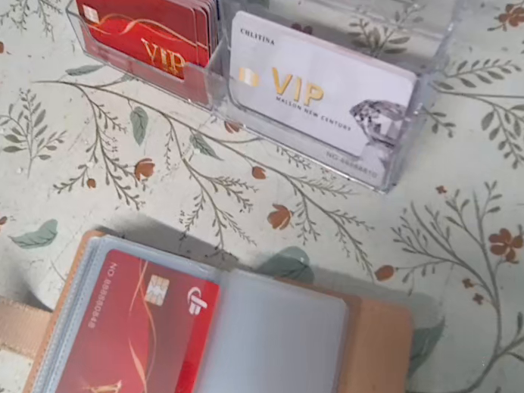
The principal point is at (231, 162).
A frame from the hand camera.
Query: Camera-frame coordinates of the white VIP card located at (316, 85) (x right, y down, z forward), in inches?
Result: 1.8, -1.2, 9.0
